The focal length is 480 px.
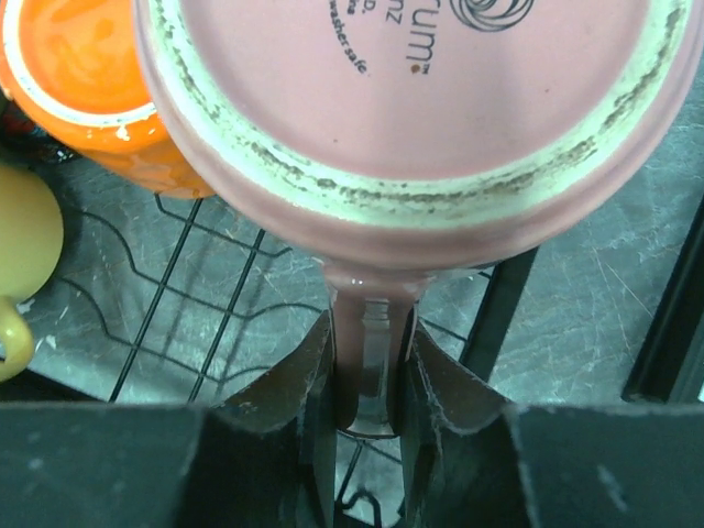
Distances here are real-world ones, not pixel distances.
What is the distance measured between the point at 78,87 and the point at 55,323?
0.527ft

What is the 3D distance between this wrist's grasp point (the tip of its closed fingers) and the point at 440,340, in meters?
0.130

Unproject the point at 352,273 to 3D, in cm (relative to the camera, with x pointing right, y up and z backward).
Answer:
(0.0, -0.2, -7.8)

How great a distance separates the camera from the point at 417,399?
0.257 feet

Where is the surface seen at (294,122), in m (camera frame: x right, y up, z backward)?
(-0.008, 0.019, -0.065)

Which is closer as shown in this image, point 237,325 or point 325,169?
point 325,169

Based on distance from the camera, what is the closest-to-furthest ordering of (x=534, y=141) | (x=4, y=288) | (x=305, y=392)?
(x=534, y=141)
(x=305, y=392)
(x=4, y=288)

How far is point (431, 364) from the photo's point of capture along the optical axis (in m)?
0.096

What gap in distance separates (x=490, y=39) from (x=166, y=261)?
246 millimetres

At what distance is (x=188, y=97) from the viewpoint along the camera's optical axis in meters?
0.066

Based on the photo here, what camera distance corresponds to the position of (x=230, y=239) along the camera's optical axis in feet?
0.896

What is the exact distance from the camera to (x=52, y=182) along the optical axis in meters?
0.279

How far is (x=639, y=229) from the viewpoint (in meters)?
0.271

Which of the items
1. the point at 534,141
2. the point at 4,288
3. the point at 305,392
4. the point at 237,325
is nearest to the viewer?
the point at 534,141

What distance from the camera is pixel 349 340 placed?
9.7cm

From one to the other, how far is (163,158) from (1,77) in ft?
0.197

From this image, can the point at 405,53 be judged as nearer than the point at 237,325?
Yes

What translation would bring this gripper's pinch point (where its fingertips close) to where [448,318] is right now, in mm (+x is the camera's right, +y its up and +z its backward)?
(49, -14, -120)

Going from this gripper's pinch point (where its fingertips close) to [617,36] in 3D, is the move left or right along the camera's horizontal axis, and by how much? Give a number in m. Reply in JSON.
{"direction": "right", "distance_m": 0.030}

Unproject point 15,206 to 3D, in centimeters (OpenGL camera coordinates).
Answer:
(-15.2, 2.6, -22.1)

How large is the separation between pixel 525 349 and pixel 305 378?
0.211 metres

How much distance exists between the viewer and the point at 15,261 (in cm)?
22.4

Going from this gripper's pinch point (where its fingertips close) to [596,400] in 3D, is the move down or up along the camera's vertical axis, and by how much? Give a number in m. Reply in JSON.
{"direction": "down", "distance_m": 0.062}

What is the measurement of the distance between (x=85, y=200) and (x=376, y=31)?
10.39 inches

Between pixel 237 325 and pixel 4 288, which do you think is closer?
pixel 4 288

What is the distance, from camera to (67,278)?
0.276 m
